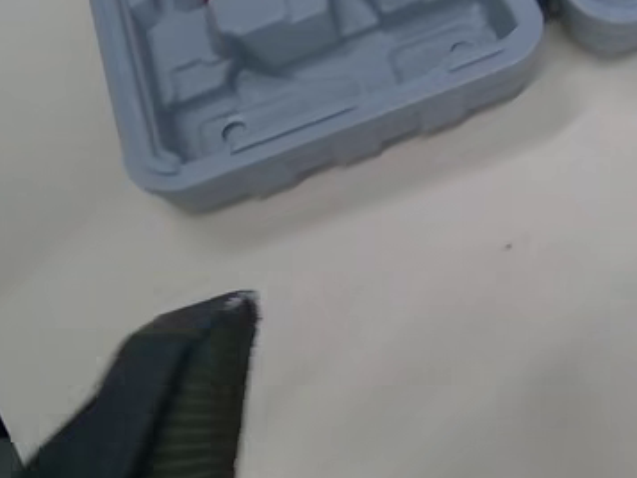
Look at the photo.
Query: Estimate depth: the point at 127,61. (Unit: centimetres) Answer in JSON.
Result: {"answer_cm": 21.1}
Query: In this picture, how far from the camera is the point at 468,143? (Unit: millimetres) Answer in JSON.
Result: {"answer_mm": 197}
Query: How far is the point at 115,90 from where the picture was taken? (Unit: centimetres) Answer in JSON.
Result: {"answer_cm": 20.7}
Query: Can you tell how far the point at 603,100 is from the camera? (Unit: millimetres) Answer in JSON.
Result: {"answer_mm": 192}
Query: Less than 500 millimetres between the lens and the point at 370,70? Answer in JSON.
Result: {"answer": true}
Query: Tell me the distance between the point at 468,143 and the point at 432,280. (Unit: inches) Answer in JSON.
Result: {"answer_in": 1.7}
